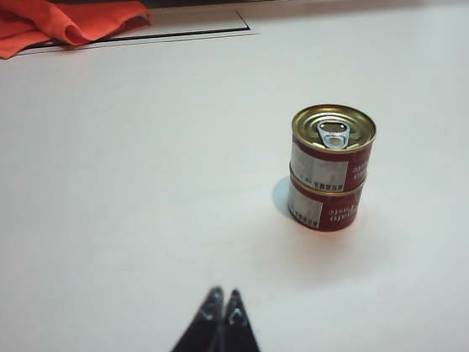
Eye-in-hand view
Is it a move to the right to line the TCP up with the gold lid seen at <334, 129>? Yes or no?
yes
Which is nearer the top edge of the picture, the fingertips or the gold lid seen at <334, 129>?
the gold lid seen at <334, 129>
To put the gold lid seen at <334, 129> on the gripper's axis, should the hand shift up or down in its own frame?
down
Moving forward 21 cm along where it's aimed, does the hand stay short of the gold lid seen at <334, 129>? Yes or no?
no
